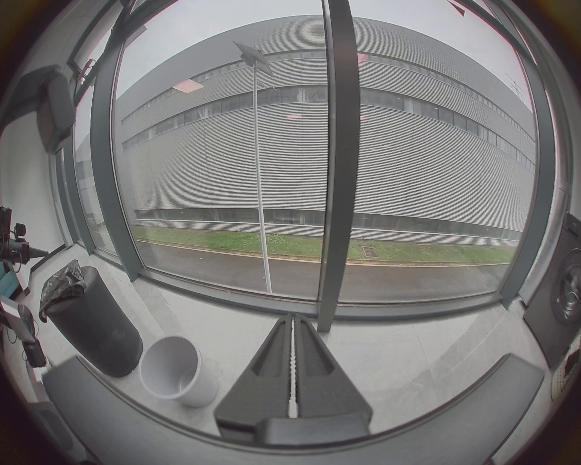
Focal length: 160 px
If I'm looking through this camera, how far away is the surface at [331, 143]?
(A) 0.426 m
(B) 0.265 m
A
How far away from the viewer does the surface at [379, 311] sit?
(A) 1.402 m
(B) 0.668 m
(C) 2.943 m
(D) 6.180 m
B
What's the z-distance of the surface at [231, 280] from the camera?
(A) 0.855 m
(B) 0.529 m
A
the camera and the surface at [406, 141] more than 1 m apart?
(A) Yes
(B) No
B
